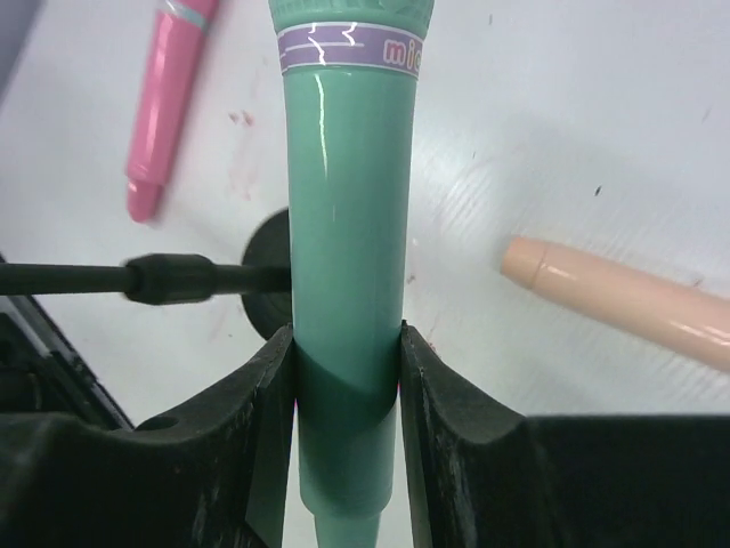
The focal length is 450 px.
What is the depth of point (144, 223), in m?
0.40
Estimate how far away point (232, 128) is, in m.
0.36
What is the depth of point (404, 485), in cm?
30.1
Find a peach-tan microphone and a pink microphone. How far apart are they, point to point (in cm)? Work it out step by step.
Peach-tan microphone: at (682, 319), depth ≈ 21.7 cm
Pink microphone: at (184, 19), depth ≈ 34.7 cm
Offset in the image plane ≈ 37.1 cm
Depth offset = 34.7 − 21.7 = 13.0 cm
Straight-line distance = √(offset in the image plane² + depth offset²) = √(37.1² + 13.0²) = 39.3 cm
